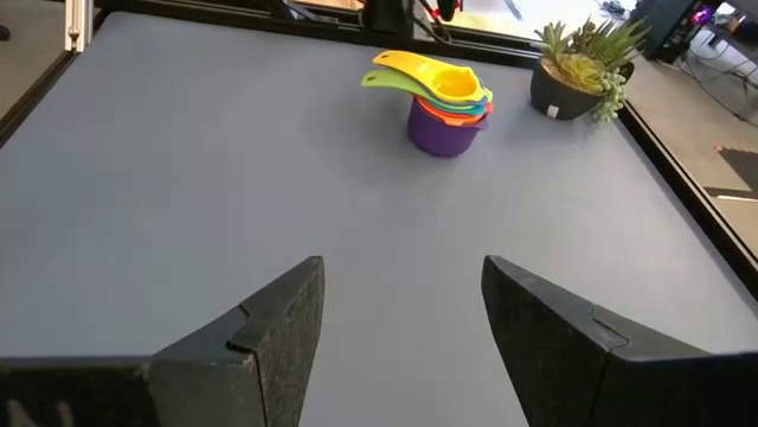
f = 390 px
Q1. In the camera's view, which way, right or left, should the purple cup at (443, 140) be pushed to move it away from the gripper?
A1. Right

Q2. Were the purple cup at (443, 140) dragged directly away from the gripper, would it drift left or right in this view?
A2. Right

